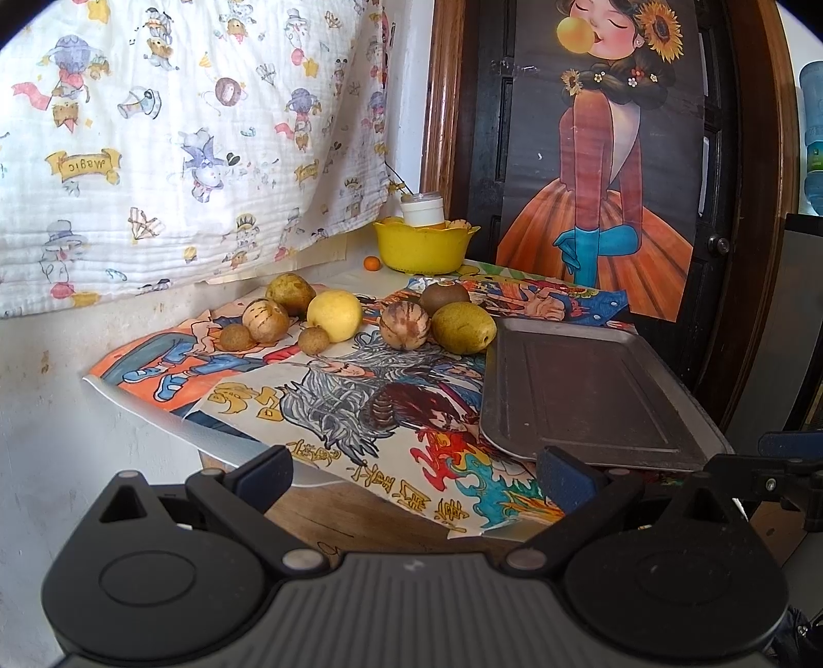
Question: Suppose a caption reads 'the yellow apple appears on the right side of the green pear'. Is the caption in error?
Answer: Yes.

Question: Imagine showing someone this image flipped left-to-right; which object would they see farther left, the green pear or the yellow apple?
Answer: The green pear.

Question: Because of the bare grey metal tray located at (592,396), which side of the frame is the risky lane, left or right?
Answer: Right.

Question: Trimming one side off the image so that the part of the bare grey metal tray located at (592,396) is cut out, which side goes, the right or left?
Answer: Right.

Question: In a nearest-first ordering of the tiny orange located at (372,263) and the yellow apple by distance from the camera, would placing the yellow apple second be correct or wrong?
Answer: Wrong.

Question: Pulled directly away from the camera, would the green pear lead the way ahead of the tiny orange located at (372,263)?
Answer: No.

